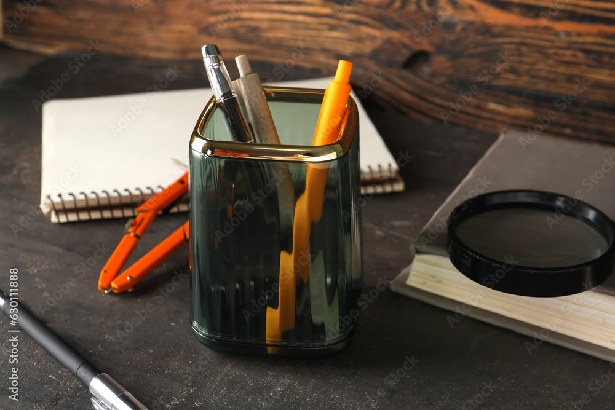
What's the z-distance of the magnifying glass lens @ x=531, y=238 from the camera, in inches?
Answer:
about 19.2 in
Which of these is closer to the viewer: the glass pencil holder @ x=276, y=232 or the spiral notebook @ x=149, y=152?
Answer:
the glass pencil holder
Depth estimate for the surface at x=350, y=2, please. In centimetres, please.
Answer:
about 73.0 cm
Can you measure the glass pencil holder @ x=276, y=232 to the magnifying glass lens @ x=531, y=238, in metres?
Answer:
about 0.142 m
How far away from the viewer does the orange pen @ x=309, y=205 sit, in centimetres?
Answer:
about 42.0 cm
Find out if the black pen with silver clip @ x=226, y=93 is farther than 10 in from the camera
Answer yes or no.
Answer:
yes
